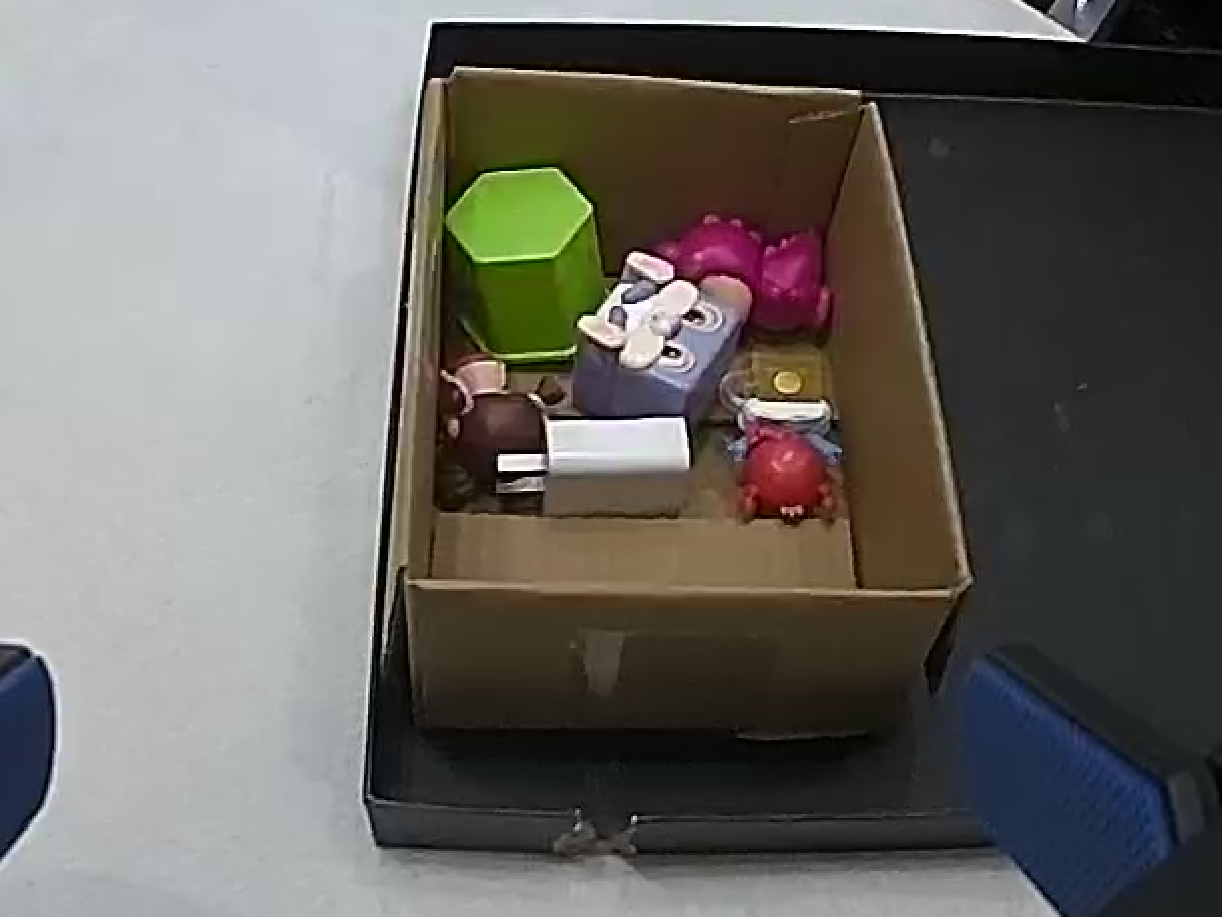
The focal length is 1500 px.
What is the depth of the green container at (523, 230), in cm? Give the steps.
Real span ~ 6.6 cm
Edge pixels: (510, 169), (543, 363)
Apparent span = sqrt((543 - 510)**2 + (363 - 169)**2) = 197 px
Depth = focal length * real span / apparent span = 1500 * 6.6 / 197 = 50.3 cm
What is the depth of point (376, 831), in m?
0.405
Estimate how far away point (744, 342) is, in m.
0.515
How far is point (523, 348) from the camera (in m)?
0.501
